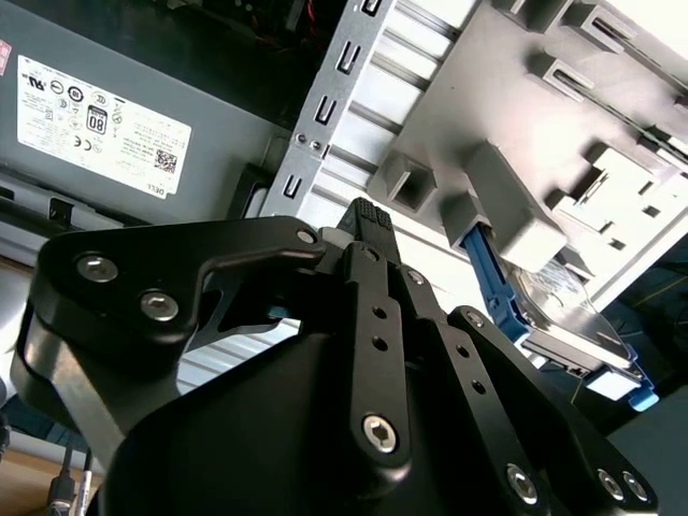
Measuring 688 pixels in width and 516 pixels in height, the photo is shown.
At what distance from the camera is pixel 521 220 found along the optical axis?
0.235 m

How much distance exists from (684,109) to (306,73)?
0.947 ft

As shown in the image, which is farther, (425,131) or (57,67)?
(425,131)

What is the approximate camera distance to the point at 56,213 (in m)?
0.214

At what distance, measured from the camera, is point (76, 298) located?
2.57 inches

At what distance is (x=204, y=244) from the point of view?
92 mm

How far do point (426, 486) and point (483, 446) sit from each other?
0.011 m

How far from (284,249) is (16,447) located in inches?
28.78

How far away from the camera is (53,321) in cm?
6.8

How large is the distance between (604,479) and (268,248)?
82 millimetres

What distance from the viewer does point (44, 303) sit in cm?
6.7

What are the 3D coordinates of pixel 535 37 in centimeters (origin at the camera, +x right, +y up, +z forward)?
(14.0, 15.8, 30.4)

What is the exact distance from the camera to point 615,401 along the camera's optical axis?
175.6 cm

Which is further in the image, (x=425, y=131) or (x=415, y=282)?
(x=425, y=131)

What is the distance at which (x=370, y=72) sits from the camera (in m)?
0.327

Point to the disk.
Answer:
(569,316)

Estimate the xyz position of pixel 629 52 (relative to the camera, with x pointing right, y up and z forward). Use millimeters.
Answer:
(207, 147, 303)

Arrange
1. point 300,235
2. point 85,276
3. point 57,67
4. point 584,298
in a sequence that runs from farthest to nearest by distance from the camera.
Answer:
point 584,298
point 57,67
point 300,235
point 85,276
